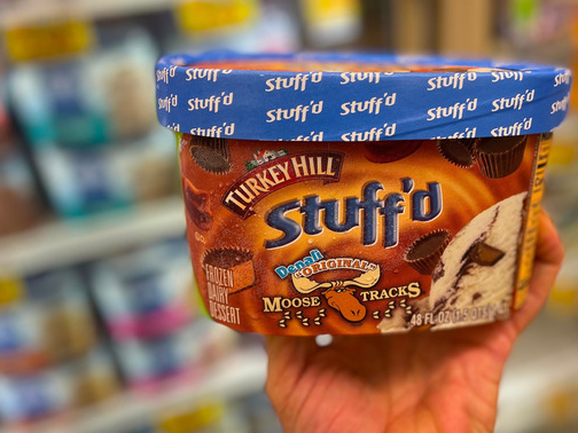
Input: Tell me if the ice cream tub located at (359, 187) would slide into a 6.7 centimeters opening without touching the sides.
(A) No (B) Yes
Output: A
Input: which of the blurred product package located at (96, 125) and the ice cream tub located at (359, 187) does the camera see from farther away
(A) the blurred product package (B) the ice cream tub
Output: A
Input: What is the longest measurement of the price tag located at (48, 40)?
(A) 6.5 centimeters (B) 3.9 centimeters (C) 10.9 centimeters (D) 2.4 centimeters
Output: A
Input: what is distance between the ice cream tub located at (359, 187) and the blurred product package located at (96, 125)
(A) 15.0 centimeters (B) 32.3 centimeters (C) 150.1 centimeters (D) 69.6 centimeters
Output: B
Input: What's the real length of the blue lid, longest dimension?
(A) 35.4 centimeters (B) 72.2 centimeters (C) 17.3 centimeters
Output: C
